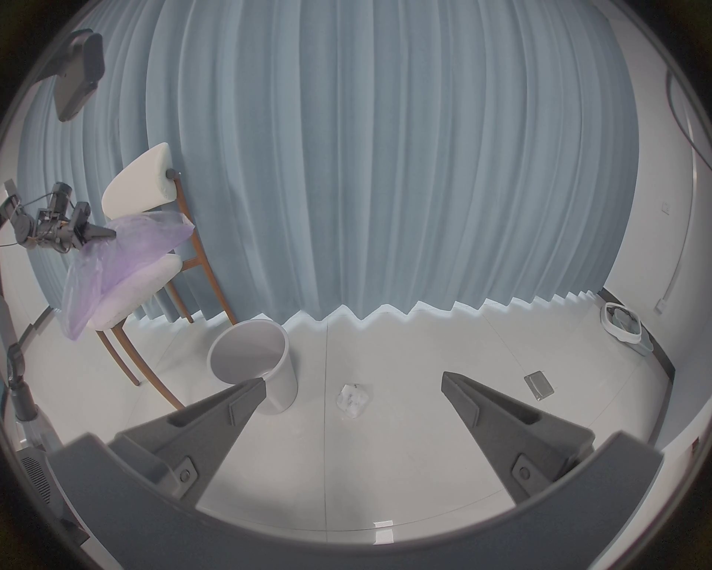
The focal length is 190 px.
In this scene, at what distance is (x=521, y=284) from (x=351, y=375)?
911 mm

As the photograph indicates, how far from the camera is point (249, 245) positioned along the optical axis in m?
0.659

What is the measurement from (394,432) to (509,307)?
2.782 ft

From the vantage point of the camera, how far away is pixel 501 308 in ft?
2.733

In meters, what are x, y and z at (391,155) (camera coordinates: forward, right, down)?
(0.504, 0.111, -0.388)

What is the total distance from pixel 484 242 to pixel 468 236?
85mm

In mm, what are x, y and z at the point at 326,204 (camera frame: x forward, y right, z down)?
(602, -92, -267)

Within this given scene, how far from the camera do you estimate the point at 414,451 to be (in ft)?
1.344

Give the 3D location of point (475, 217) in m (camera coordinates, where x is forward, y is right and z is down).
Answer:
(0.599, 0.439, -0.244)

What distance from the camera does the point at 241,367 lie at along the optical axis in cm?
53.8

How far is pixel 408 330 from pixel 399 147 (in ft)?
2.195

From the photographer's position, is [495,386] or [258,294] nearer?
[495,386]

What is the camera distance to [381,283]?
0.785 meters

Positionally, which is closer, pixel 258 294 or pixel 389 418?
pixel 389 418

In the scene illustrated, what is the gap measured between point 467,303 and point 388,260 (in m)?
0.462

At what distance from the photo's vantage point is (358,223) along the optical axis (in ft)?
2.008

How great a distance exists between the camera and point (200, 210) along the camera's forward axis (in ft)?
1.691

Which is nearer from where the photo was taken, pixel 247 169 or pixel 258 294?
pixel 247 169

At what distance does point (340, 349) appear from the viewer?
0.718 m

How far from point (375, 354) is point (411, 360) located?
13.3cm

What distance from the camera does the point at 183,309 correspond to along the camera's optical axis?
30.84 inches
